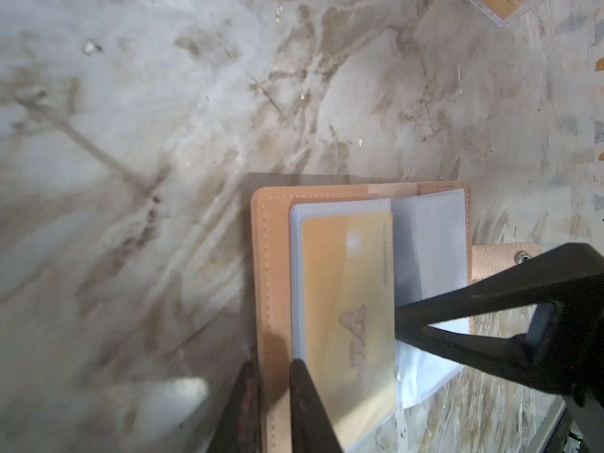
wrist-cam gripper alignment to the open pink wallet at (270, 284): 0.1 centimeters left / 2.6 centimeters up
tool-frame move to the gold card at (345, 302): 2.7 centimeters right / 1.1 centimeters up / 2.1 centimeters forward
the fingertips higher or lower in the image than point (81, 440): higher
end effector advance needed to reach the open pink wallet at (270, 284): 1.2 centimeters
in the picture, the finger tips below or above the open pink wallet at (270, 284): below
